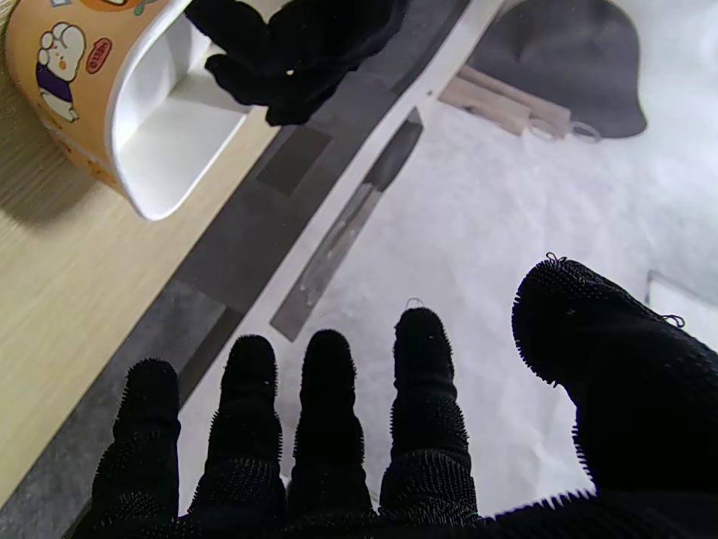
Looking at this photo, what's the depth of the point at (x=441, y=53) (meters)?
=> 0.724 m
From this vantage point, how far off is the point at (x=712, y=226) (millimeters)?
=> 638 mm
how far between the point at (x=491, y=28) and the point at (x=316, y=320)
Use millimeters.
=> 674 mm
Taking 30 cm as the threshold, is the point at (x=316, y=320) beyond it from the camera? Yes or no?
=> Yes
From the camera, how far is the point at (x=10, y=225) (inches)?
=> 7.6 in
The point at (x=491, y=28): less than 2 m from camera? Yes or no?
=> Yes
